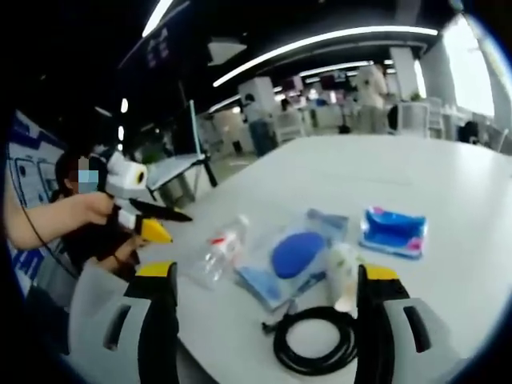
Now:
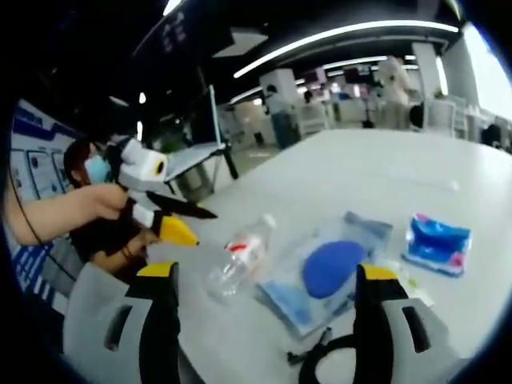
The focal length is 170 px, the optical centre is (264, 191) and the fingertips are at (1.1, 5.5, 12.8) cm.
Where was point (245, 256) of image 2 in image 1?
[223, 247]
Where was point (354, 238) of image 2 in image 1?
[314, 229]
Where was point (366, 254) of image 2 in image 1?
[325, 242]
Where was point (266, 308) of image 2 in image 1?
[243, 289]
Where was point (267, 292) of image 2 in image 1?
[243, 276]
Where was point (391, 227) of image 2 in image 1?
[347, 219]
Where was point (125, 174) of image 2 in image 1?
[110, 183]
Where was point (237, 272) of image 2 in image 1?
[217, 261]
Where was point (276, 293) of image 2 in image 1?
[250, 276]
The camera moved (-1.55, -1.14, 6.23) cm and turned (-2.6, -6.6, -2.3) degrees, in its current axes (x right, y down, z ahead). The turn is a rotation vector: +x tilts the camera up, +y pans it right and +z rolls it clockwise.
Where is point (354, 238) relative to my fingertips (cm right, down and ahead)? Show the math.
Same point in image 1: (314, 229)
Lens distortion: too large to triangulate
Depth ≈ 24.7 cm
Right of the camera ≈ 14.8 cm
Down from the camera ≈ 7.7 cm
Offset = (right, down, depth) − fingertips = (14.8, 7.7, 24.7) − (1.1, 5.5, 12.8) = (13.7, 2.2, 11.9) cm
Would closing now pinch that exact spot? no
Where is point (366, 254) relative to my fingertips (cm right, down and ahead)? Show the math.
Same point in image 1: (325, 242)
Lens distortion: too large to triangulate
Depth ≈ 21.3 cm
Right of the camera ≈ 15.5 cm
Down from the camera ≈ 9.5 cm
Offset = (right, down, depth) − fingertips = (15.5, 9.5, 21.3) − (1.1, 5.5, 12.8) = (14.4, 4.0, 8.5) cm
Would closing now pinch that exact spot? no
